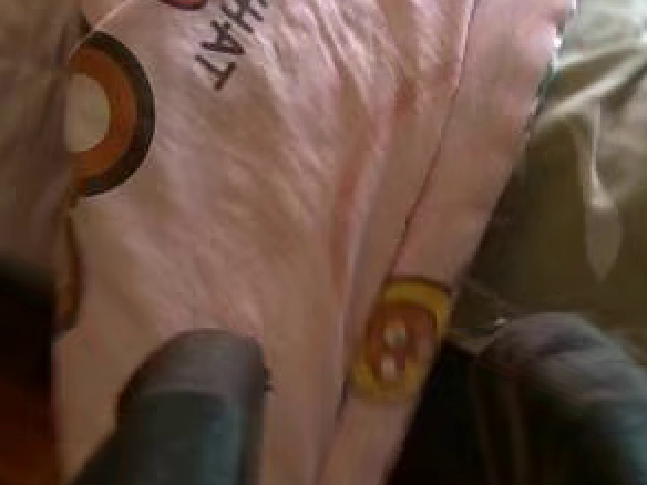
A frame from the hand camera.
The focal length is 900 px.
Question: How far back from the lens is the spot at <426, 78> (inches)?
Answer: 20.6 inches

Question: Let me know the depth of the spot at <597, 204>. Report lengths in inches.
Answer: 20.9 inches

Question: please estimate depth for the spot at <634, 76>
Report lengths in inches.
Answer: 20.6 inches

Question: Need depth of the spot at <114, 5> from the camera. Report lengths in inches.
Answer: 21.6 inches

